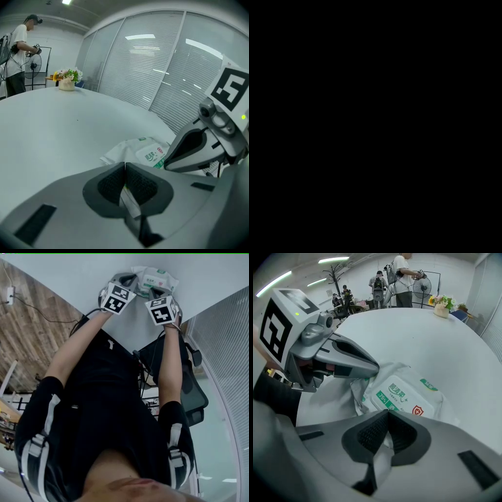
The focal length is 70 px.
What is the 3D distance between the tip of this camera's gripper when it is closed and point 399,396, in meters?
0.03

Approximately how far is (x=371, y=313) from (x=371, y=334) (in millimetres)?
349

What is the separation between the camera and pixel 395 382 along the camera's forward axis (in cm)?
12.7

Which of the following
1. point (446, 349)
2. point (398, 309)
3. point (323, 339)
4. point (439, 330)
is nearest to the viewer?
point (323, 339)

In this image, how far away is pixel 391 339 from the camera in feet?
0.80

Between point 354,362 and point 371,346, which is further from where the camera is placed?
point 371,346

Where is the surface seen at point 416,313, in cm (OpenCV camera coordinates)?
(25.1, -44.4, 36.4)

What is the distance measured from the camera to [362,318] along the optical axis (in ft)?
1.40

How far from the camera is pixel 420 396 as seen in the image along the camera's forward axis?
10.8 centimetres

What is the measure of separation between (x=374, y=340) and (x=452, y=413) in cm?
30.0

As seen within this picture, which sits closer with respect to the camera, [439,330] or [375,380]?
[375,380]

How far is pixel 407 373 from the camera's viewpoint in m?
0.13

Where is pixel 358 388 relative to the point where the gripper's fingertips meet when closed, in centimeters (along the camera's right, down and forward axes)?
(-4.9, -2.7, 4.6)

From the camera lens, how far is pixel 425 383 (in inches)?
4.61

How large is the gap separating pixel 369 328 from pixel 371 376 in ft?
0.99

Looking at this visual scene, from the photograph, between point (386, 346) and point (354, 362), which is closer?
point (354, 362)

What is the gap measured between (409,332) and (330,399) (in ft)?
1.18

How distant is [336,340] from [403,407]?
0.17 m

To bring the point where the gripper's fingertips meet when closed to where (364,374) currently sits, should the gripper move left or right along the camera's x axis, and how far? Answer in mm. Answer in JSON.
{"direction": "left", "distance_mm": 32}

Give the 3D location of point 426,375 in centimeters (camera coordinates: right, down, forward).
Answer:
(11.6, -0.5, 15.3)

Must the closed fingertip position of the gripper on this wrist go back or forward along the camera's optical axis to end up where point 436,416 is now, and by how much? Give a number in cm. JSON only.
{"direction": "back", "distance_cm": 2.1}

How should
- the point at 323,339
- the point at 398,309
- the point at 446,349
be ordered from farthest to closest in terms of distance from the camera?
the point at 398,309 > the point at 446,349 > the point at 323,339

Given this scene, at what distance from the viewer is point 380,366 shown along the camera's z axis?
0.15 m

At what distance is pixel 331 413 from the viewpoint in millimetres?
168

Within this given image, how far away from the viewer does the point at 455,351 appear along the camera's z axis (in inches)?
6.55

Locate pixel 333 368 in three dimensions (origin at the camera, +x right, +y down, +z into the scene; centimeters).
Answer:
(-7.0, -1.3, 11.0)

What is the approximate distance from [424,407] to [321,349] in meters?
0.18
